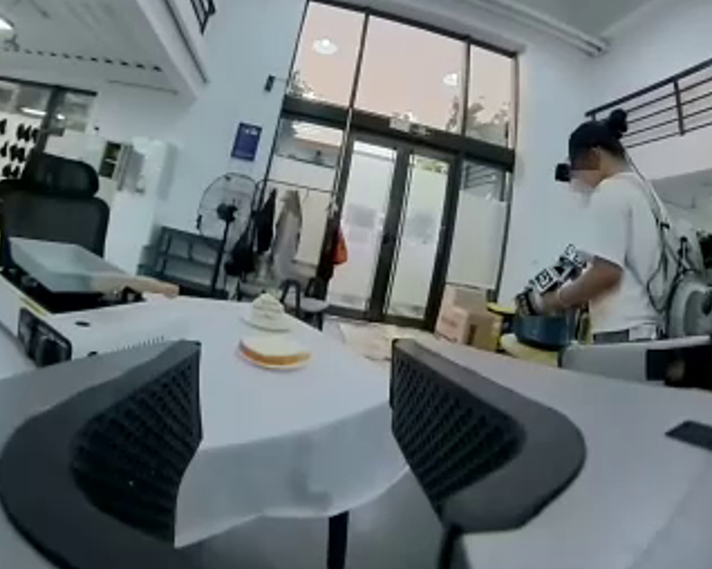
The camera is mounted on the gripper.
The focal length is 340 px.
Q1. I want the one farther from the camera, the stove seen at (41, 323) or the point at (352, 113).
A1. the point at (352, 113)

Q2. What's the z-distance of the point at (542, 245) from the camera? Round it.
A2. 16 ft

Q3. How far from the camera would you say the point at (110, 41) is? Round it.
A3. 8 ft

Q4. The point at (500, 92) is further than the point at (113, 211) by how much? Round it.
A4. 5 ft

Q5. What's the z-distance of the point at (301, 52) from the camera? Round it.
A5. 12 ft

